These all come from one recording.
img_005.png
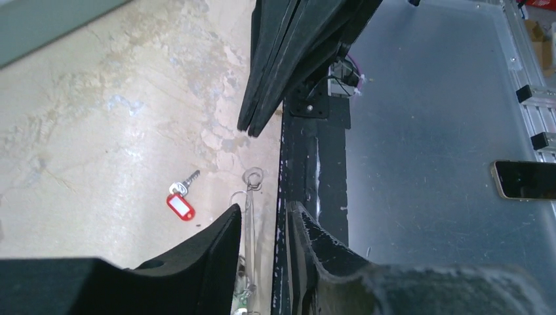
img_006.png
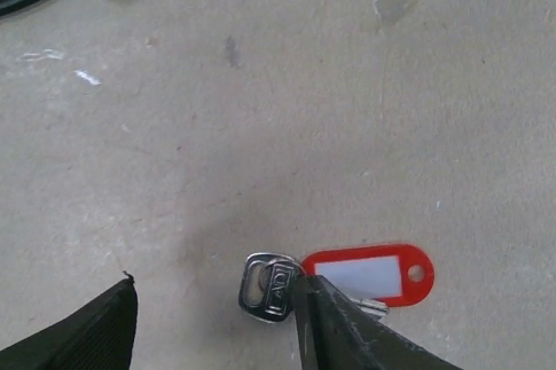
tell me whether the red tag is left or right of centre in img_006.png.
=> Right
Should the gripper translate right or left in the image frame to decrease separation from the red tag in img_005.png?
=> Left
